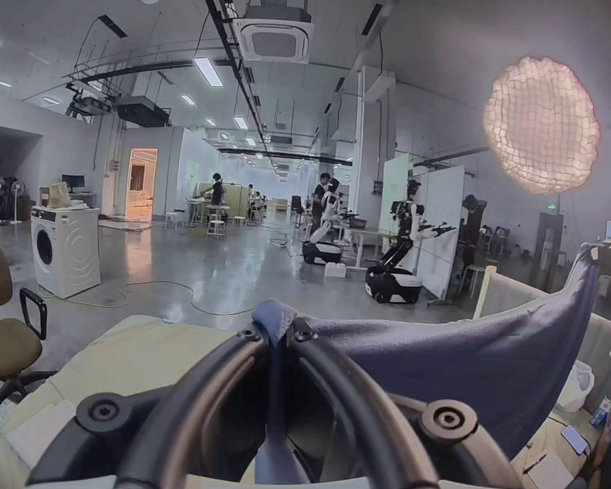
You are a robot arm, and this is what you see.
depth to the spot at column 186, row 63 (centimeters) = 335.7
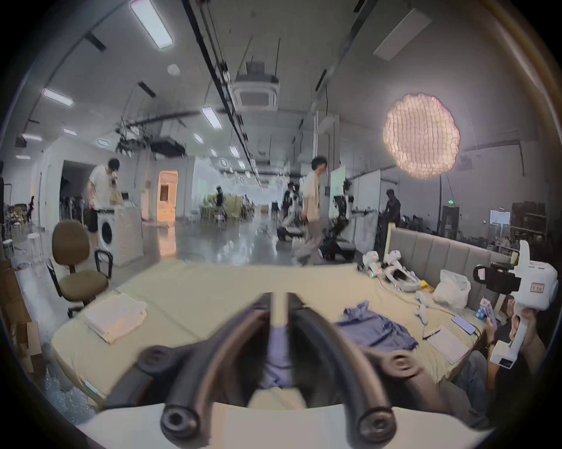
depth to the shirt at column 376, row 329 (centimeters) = 51.9
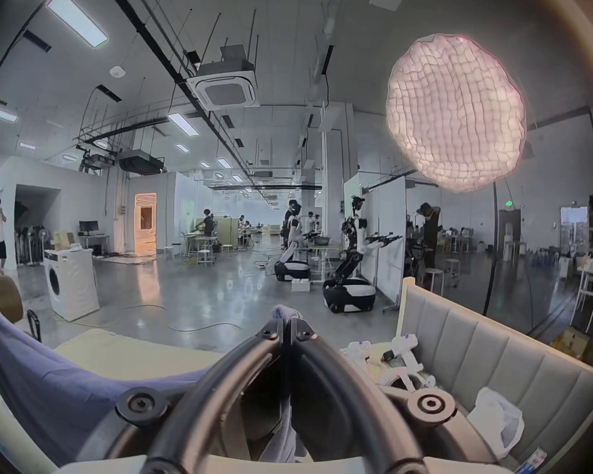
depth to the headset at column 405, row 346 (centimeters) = 76.6
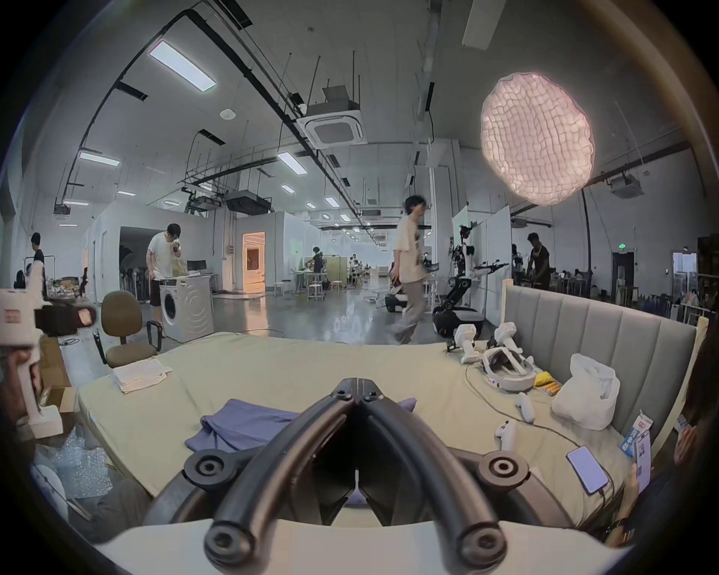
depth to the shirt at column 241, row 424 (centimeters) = 47.8
